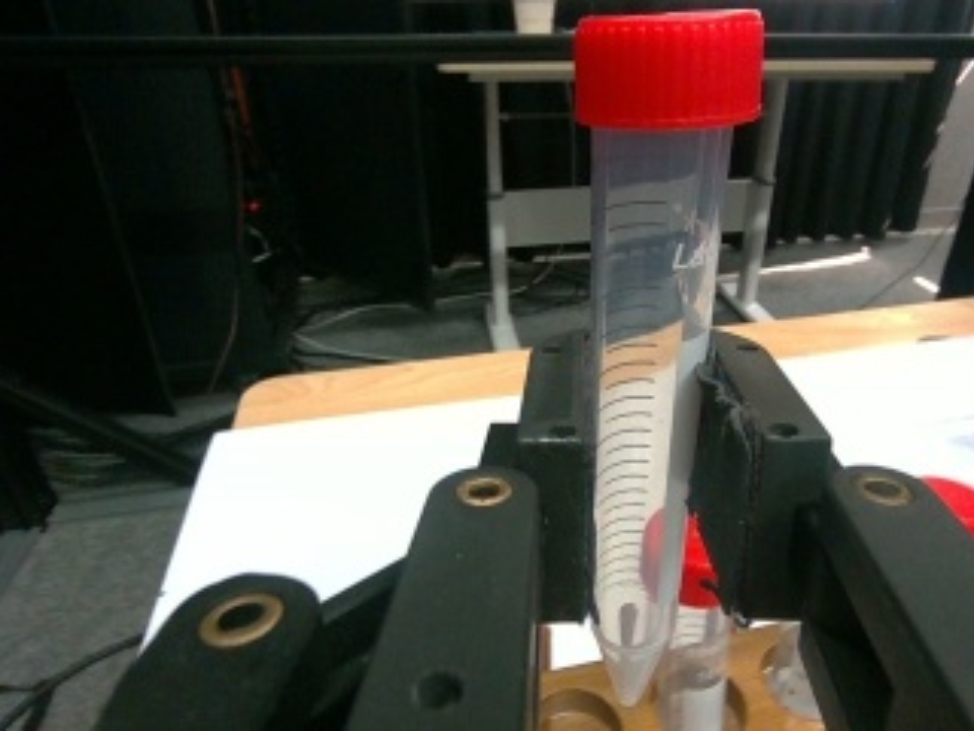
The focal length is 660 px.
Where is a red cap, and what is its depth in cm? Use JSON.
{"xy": [668, 68], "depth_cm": 6.2}
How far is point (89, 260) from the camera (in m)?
1.13
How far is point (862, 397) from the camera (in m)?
0.44
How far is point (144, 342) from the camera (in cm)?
121.3
